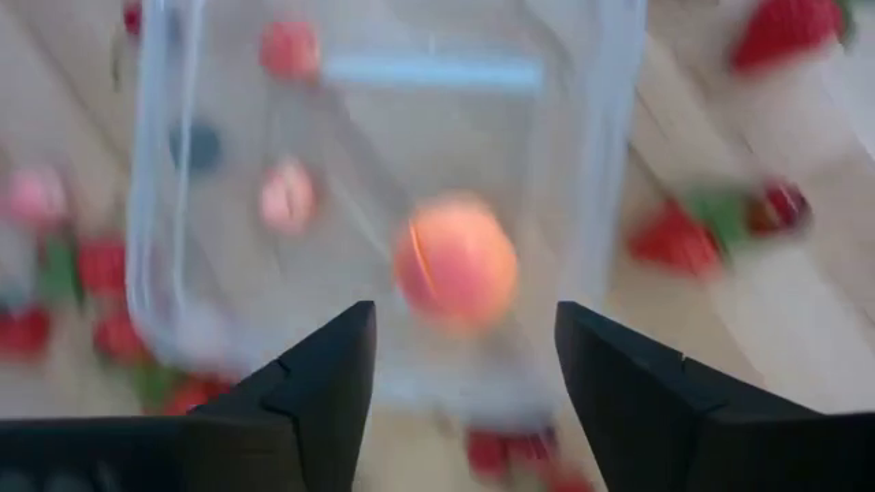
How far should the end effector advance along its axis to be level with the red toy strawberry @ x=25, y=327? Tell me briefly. Around 11.1 centimetres to go.
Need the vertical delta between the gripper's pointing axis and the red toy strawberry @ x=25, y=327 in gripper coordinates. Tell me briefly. Go 6.8 centimetres down.
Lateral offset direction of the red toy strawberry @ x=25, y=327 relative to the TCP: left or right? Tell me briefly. Left!
